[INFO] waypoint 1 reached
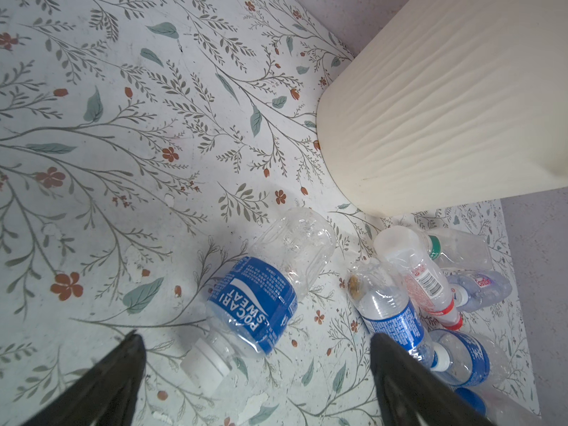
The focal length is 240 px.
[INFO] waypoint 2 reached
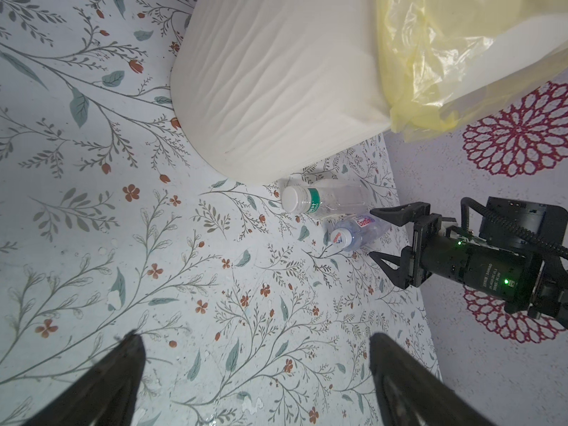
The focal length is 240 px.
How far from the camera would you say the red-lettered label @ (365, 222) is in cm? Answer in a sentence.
The camera is 45.1 centimetres from the red-lettered label @ (365, 222).
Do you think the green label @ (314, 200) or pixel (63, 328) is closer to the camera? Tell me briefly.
Closer: pixel (63, 328)
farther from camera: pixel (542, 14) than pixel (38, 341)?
no
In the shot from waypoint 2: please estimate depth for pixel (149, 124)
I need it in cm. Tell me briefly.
Around 26.4 centimetres.
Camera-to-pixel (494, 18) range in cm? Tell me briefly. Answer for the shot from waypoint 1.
18.6 centimetres or so.
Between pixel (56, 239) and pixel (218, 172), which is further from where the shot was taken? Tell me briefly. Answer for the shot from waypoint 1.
Looks like pixel (218, 172).
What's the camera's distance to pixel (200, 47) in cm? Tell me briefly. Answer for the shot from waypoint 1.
26.3 centimetres from the camera.
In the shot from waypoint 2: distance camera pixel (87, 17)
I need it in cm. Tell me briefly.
Depth: 24.2 centimetres.
